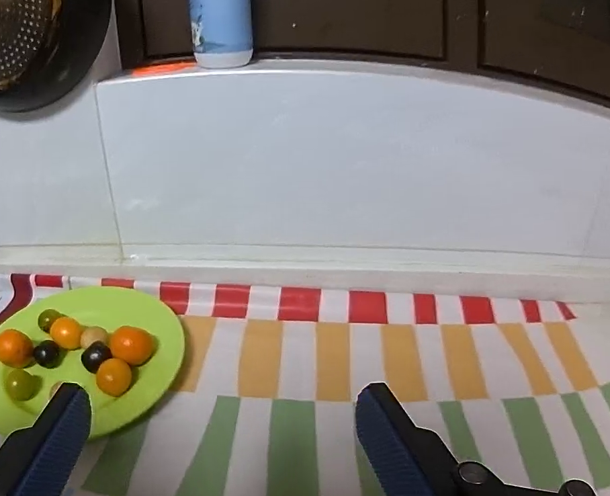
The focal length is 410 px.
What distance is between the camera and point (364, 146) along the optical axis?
0.398 metres

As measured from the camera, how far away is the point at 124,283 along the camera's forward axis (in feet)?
1.431

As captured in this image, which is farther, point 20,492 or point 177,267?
point 177,267

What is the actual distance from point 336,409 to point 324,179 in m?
0.220

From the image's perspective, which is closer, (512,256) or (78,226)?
(78,226)

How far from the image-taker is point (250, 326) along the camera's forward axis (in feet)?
1.371

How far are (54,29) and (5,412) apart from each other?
1.133 ft

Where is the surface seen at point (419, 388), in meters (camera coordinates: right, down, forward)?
(0.109, 0.125, 0.354)

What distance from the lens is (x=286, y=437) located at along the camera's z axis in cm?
30.1

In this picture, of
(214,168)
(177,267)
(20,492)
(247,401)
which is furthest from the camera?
(177,267)

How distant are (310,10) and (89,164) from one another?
0.290 meters

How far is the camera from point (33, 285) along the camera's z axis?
431 millimetres

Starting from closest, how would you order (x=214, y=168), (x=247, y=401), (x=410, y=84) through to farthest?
(x=247, y=401), (x=410, y=84), (x=214, y=168)

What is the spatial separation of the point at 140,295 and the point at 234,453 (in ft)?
0.697

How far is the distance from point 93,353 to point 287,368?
0.178 meters

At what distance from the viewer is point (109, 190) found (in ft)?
1.335

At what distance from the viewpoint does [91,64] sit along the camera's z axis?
33.2 centimetres

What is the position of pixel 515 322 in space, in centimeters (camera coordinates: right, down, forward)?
(25.2, 8.1, 43.8)

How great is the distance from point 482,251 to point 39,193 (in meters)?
0.520

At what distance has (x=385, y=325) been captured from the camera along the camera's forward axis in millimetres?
432

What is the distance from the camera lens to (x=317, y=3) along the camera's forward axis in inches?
15.34

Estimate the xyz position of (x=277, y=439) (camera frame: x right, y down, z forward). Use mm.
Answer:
(-17, 149, 299)
